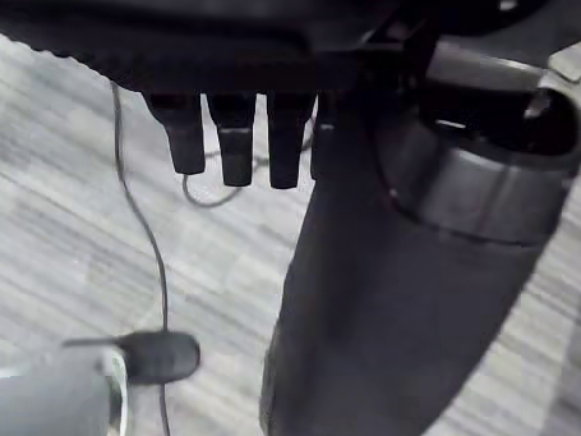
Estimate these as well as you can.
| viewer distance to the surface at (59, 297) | 554 mm |
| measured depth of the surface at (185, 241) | 594 mm |
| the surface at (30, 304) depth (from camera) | 547 mm |
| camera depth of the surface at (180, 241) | 592 mm |
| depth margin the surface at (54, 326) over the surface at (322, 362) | 458 mm |
